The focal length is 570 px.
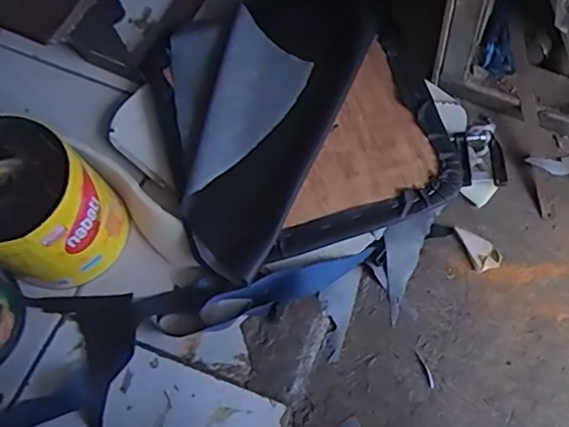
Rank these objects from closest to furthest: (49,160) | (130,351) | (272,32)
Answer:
(49,160), (130,351), (272,32)

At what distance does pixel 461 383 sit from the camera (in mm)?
655

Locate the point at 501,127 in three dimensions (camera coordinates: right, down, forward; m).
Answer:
(0.303, -0.122, 0.761)

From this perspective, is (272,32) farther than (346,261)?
Yes

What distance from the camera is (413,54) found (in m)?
0.789

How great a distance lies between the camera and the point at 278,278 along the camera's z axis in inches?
26.70

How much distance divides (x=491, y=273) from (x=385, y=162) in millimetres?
199

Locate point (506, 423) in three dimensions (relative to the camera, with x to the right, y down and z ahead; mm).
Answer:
(262, 250, 631)

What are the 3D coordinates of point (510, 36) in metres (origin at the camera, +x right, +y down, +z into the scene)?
(0.325, -0.257, 0.784)

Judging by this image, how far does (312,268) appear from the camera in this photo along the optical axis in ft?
2.238

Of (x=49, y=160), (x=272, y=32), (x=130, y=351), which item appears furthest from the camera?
(x=272, y=32)

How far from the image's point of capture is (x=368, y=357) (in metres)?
0.683

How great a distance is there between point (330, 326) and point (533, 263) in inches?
10.86

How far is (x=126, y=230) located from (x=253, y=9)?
33.2 cm

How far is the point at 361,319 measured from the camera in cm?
70.1

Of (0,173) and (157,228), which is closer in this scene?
(0,173)

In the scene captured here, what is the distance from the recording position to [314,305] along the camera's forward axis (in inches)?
27.29

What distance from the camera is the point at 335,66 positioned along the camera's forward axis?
0.771 m

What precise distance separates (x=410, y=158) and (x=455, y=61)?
16.1 cm

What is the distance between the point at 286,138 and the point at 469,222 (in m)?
0.262

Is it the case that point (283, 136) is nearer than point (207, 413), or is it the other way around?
point (207, 413)

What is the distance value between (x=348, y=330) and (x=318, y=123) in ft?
0.868

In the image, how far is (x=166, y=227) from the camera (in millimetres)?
715
